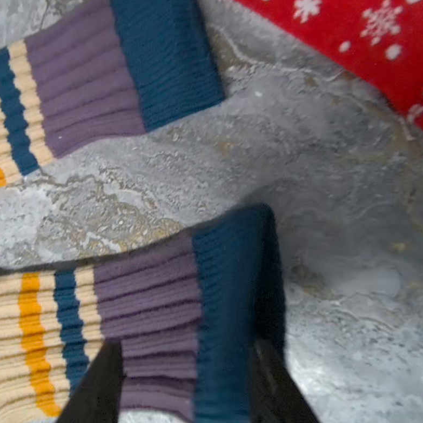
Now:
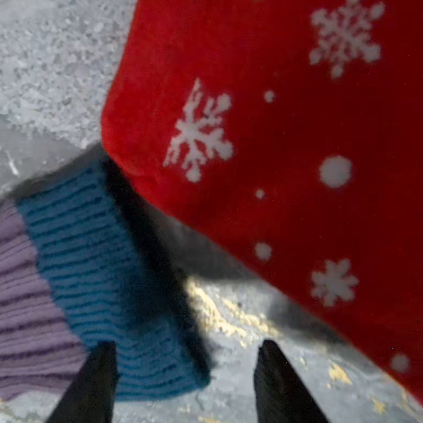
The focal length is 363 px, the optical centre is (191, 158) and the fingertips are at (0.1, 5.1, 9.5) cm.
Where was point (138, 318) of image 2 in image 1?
[183, 47]
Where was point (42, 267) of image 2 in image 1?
[117, 25]
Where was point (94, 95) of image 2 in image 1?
out of view
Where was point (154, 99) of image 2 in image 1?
out of view
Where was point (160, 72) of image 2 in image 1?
out of view
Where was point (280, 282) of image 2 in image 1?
[275, 16]
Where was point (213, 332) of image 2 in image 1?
[228, 70]
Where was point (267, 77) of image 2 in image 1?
out of view
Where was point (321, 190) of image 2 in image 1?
out of view
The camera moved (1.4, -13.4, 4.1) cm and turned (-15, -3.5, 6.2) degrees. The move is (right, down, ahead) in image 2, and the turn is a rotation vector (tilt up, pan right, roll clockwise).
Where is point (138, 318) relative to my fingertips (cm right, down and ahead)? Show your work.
Same point in image 1: (183, 47)
Lens distortion: small
Without the rotation = (183, 47) rotated by (15, 3.5, -6.2) degrees = (187, -68)
Shift in y = -68 − 318 = -386 px
Pixels from centre = -68 − 158 = -226 px
Depth = (focal length × move down − pixels from centre × move ahead) / shift = (363 × (-13.4) − (-226) × 4.1) / (-386) = (-4864.2 − (-926.6)) / (-386) = -3937.6 / (-386) = 10.2 cm
Right of the camera ≈ -1.5 cm
Down from the camera ≈ 4.2 cm
From the fingertips = (right, down, depth) − fingertips = (-1.5, 4.2, 10.2) − (0.1, 5.1, 9.5) = (-1.6, -0.9, 0.7) cm
Between the fingers? maybe
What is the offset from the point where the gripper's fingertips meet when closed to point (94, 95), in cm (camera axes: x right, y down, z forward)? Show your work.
Same point in image 1: out of view, so can't triangulate
Depth by eye ≈ 10.9 cm
Right of the camera = (x − centre x) × depth / focal length = (94 − 191) × 10.9 / 363 = -2.9 cm
Down from the camera = (y − centre y) × depth / focal length = (95 − 158) × 10.9 / 363 = -1.9 cm
From the fingertips = (right, down, depth) − fingertips = (-2.9, -1.9, 10.9) − (0.1, 5.1, 9.5) = (-3.0, -7.0, 1.4) cm
Between the fingers? no
